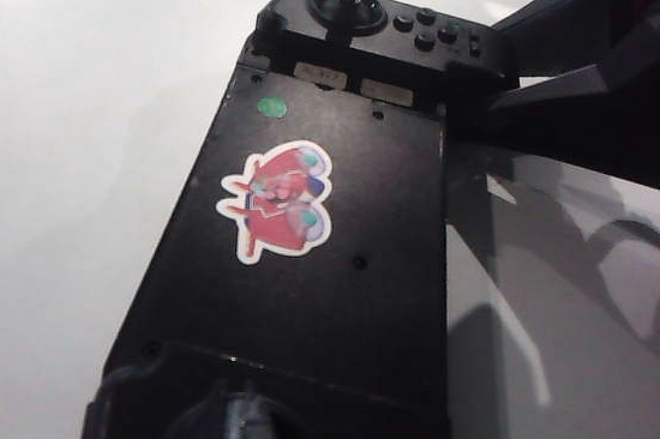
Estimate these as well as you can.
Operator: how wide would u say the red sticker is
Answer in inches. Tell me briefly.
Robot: 1.4 in, roughly.
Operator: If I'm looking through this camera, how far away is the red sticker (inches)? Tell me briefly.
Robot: It's about 6.3 in away.
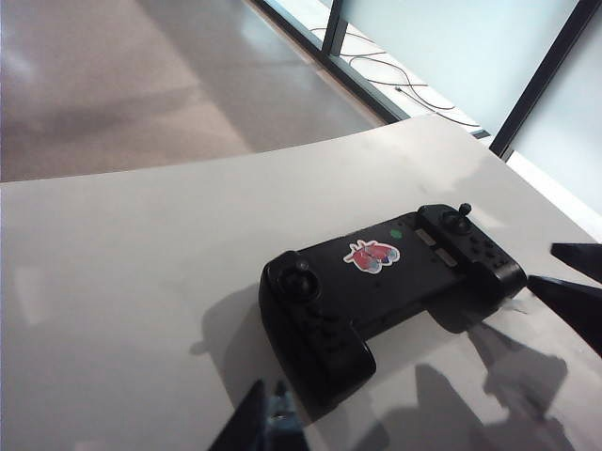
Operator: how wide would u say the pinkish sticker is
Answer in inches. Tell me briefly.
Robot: 1.4 in, roughly.
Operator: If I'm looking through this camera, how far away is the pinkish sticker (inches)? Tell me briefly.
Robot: It's about 13.7 in away.
